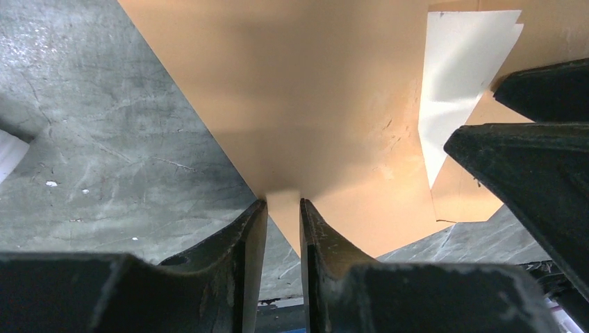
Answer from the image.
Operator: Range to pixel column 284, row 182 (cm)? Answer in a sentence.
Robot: From the viewpoint of this photo, pixel column 284, row 182 is 14.3 cm away.
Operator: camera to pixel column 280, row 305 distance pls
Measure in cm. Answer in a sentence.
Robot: The z-distance from the camera to pixel column 280, row 305 is 23.3 cm.
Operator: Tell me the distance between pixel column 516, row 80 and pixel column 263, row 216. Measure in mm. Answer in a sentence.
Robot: Pixel column 516, row 80 and pixel column 263, row 216 sit about 124 mm from each other.
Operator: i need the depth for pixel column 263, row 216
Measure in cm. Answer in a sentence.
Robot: Pixel column 263, row 216 lies at roughly 14.3 cm from the camera.
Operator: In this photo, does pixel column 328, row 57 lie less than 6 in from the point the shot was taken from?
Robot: yes
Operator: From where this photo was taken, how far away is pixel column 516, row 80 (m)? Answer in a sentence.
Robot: Pixel column 516, row 80 has a depth from the camera of 0.123 m.
